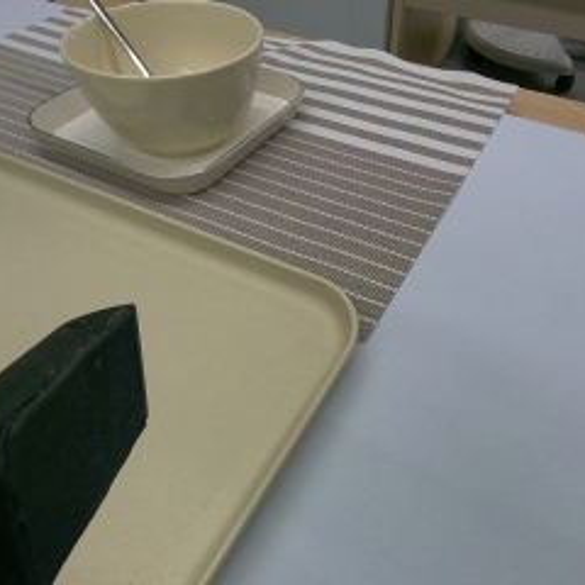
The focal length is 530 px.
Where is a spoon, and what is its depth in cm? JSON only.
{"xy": [123, 42], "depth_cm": 34.6}
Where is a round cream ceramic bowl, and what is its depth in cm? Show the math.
Location: (174, 110)
Endpoints: (74, 78), (254, 78)
Span in the image = 254 − 74 = 180 px
Physical span ≈ 10.1 cm
Depth = focal length × physical span ÷ span in the image = 530 × 10.1 ÷ 180 = 29.7 cm
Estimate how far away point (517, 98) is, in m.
0.426
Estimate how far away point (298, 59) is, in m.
0.458
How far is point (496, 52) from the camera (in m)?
1.709
